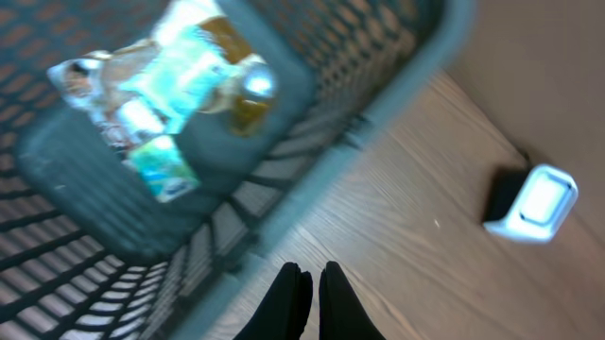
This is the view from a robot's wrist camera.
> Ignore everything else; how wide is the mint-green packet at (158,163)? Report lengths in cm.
5.1 cm
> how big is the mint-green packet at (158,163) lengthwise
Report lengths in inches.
2.8 in
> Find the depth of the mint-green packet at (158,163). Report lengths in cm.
36.0 cm
